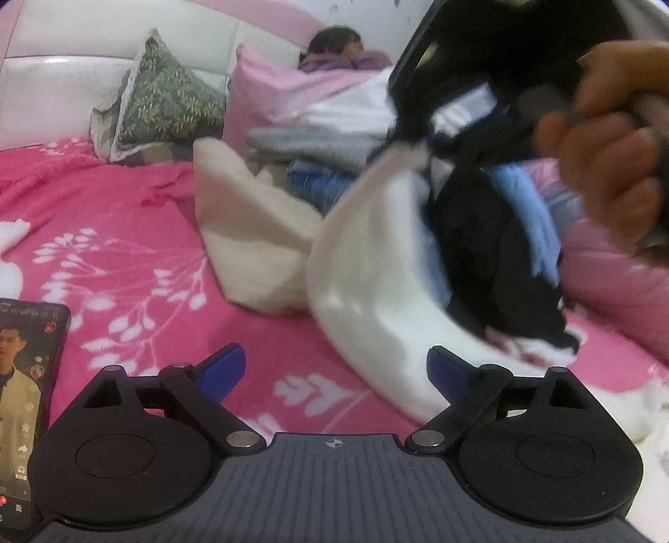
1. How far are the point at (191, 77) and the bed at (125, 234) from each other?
approx. 42.8 centimeters
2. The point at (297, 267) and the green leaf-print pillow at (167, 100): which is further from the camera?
the green leaf-print pillow at (167, 100)
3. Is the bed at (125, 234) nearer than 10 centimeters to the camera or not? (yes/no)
no
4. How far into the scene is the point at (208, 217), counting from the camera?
approx. 30.7 centimeters
